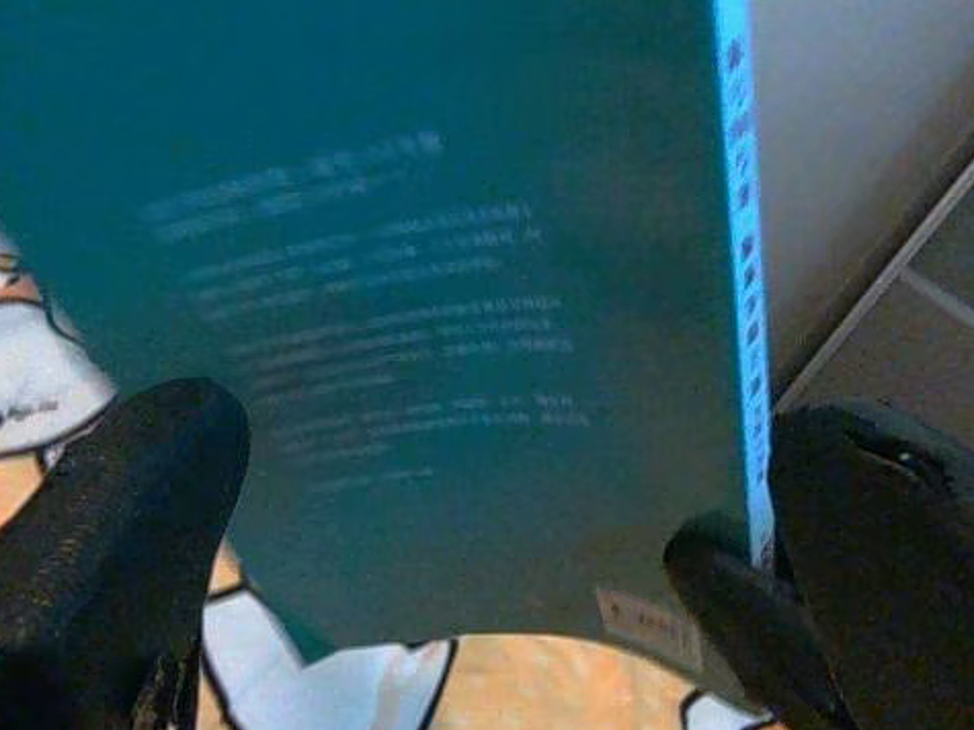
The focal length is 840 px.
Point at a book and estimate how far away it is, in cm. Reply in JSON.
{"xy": [380, 150], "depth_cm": 13.0}
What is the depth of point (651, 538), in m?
0.196
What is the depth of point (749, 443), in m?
0.167
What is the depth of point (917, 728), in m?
0.072
